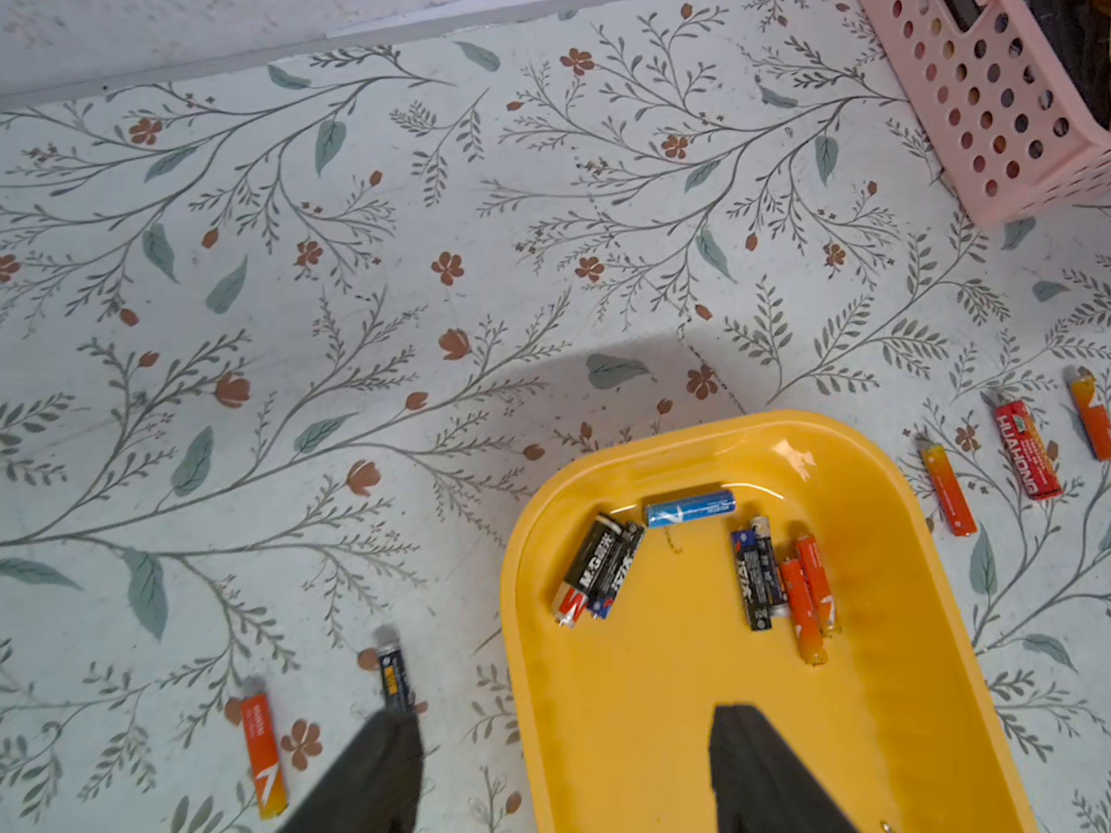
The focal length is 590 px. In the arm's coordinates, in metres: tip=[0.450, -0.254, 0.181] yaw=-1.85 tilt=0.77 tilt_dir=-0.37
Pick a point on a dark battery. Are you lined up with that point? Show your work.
Dark battery: pixel (747, 561)
Going straight down, the gripper lands at: (547, 650)
Offset right in the picture ≈ 0.089 m
Offset up in the picture ≈ 0.034 m
Picture right, in the arm's axes = (cos(yaw), sin(yaw)) = (cos(-1.85), sin(-1.85)) = (-0.276, -0.961)
Picture up, in the arm's axes = (-sin(yaw), cos(yaw)) = (0.961, -0.276)
Move = offset right * picture right + offset up * picture up = 0.089 * (-0.276, -0.961) + 0.034 * (0.961, -0.276) = (0.008, -0.095) m
Target = tip + move = (0.450, -0.254) + (0.008, -0.095) = (0.458, -0.349) m
Length of the move = sqrt(0.008^2 + (-0.095)^2) = 0.095 m
Lined up (within 0.02 m)? 0.095 >= 0.02, so no
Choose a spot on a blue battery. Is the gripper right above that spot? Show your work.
Blue battery: pixel (671, 513)
Going straight down, the gripper lands at: (547, 650)
Offset right in the picture ≈ 0.055 m
Offset up in the picture ≈ 0.054 m
Picture right, in the arm's axes = (cos(yaw), sin(yaw)) = (cos(-1.85), sin(-1.85)) = (-0.276, -0.961)
Picture up, in the arm's axes = (-sin(yaw), cos(yaw)) = (0.961, -0.276)
Move = offset right * picture right + offset up * picture up = 0.055 * (-0.276, -0.961) + 0.054 * (0.961, -0.276) = (0.037, -0.068) m
Target = tip + move = (0.450, -0.254) + (0.037, -0.068) = (0.487, -0.322) m
Length of the move = sqrt(0.037^2 + (-0.068)^2) = 0.077 m
Lined up (within 0.02 m)? 0.077 >= 0.02, so no
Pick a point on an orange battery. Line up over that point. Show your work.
Orange battery: pixel (934, 455)
Going straight down, the gripper lands at: (547, 650)
Offset right in the picture ≈ 0.187 m
Offset up in the picture ≈ 0.082 m
Picture right, in the arm's axes = (cos(yaw), sin(yaw)) = (cos(-1.85), sin(-1.85)) = (-0.276, -0.961)
Picture up, in the arm's axes = (-sin(yaw), cos(yaw)) = (0.961, -0.276)
Move = offset right * picture right + offset up * picture up = 0.187 * (-0.276, -0.961) + 0.082 * (0.961, -0.276) = (0.027, -0.202) m
Target = tip + move = (0.450, -0.254) + (0.027, -0.202) = (0.477, -0.456) m
Length of the move = sqrt(0.027^2 + (-0.202)^2) = 0.204 m
Lined up to begin with (within 0.02 m)? 0.204 >= 0.02, so no
